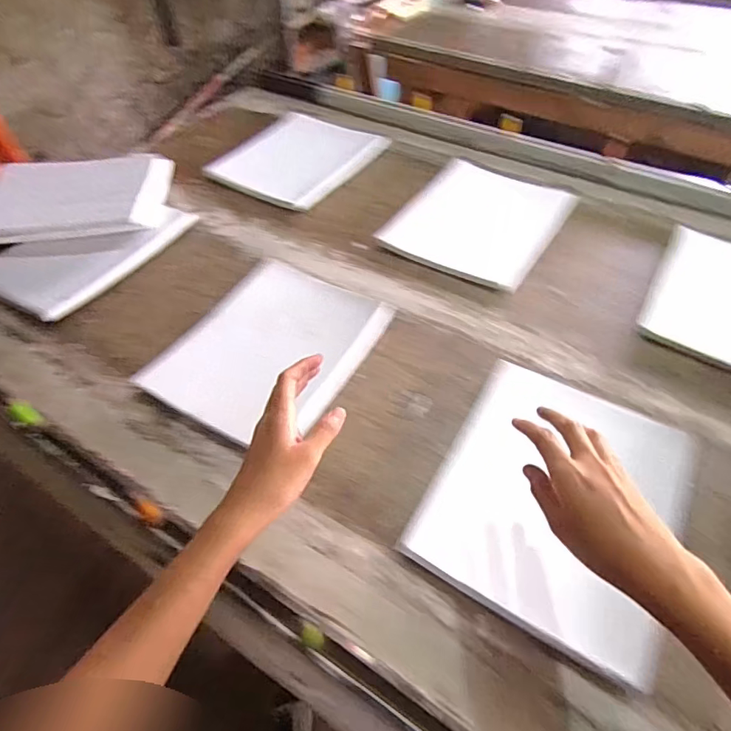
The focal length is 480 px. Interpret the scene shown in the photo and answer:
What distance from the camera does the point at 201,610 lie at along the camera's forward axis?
12.31 inches

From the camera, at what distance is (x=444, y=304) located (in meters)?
0.676

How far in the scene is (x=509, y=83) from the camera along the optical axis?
4.233 feet

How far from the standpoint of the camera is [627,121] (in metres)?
1.145

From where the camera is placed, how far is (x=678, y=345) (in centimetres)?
62.4

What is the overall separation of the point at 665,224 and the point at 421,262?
409 millimetres

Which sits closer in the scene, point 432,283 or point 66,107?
point 432,283

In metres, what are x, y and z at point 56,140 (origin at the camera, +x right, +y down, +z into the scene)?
(-1.012, -0.736, 1.566)

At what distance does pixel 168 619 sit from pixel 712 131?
1.363 m

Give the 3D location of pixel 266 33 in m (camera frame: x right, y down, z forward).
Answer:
(-0.432, -1.456, 2.097)

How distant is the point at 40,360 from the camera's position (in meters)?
0.615

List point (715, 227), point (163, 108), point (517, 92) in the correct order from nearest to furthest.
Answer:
1. point (715, 227)
2. point (517, 92)
3. point (163, 108)

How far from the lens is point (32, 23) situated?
1501 millimetres

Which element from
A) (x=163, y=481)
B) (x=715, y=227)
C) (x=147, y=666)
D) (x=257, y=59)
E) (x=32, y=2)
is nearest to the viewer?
(x=147, y=666)

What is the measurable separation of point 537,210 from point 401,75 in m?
0.887

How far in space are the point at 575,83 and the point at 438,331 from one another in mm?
950

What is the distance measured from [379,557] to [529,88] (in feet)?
4.239

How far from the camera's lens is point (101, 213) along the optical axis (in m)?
0.817

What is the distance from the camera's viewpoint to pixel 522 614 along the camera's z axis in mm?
423

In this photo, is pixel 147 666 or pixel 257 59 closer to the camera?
pixel 147 666

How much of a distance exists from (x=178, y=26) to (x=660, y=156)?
170.9 centimetres

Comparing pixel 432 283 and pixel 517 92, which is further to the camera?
pixel 517 92

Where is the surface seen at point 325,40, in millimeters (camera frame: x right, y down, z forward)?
(-198, -1624, 2393)
